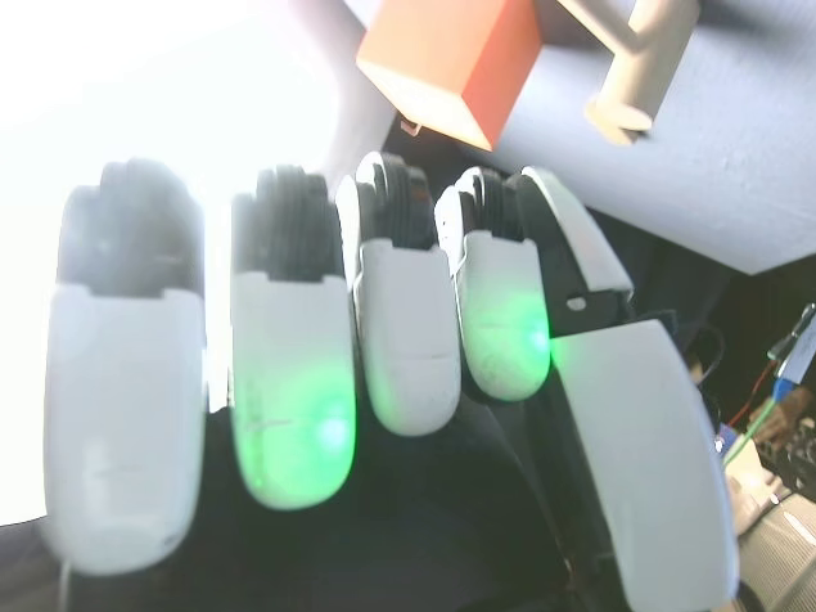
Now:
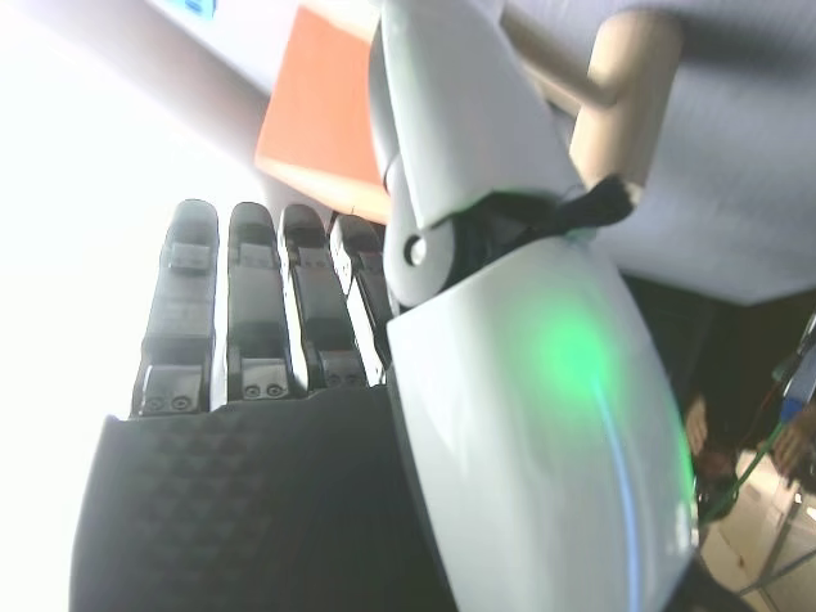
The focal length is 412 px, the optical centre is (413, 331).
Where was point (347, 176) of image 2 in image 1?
[431, 86]
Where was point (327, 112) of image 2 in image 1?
[421, 33]
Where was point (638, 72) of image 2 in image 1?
[662, 28]
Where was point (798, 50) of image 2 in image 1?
[784, 26]
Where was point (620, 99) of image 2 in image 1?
[645, 47]
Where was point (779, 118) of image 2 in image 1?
[772, 82]
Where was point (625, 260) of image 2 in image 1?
[645, 219]
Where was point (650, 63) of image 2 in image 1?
[673, 22]
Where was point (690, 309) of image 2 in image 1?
[702, 285]
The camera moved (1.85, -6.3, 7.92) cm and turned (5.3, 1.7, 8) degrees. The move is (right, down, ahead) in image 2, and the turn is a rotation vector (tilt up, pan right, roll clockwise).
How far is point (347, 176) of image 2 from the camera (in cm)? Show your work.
In image 1: (431, 86)
Lens distortion: small
Corrected for the turn = (431, 86) rotated by (-5.3, -1.7, -8) degrees = (388, 136)
Shift in x = 388 − 347 = 41 px
Pixels from centre = 388 − 413 = -25 px
Depth = (focal length × move right − pixels from centre × move ahead) ÷ shift = (412 × 1.85 − (-25) × 7.92) ÷ 41 = (762.2 − (-198)) ÷ 41 = 960.2 ÷ 41 = 23.4 cm
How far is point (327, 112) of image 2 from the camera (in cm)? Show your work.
In image 1: (421, 33)
Lens distortion: too large to triangulate
Estimated depth ≈ 24.0 cm
